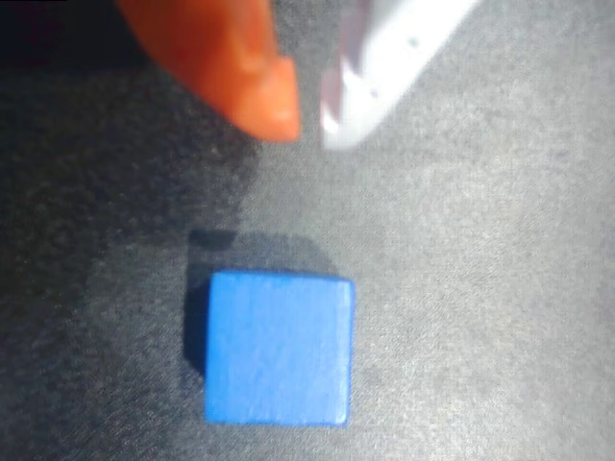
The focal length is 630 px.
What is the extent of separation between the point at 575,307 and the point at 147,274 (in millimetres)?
110

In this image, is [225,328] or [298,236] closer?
[225,328]

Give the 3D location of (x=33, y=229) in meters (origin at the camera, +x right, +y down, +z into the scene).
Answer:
(-0.073, 0.000, 0.152)

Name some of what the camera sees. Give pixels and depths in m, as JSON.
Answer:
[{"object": "blue cube", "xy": [278, 348], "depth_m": 0.125}]

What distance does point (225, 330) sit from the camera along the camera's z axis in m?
0.126

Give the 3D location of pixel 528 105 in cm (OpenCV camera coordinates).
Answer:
(5.4, -3.3, 16.9)

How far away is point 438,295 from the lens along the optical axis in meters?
0.159

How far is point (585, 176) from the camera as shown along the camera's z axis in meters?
0.167

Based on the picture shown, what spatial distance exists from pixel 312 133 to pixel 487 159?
0.047m

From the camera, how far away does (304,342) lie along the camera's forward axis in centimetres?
12.6

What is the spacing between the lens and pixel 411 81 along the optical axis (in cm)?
16.7

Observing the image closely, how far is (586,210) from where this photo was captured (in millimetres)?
166

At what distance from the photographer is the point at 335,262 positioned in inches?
6.22

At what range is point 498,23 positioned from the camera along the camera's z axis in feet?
0.564

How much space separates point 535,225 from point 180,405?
101 mm

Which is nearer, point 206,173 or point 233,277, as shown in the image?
point 233,277

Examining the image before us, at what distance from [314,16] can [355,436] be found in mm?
109
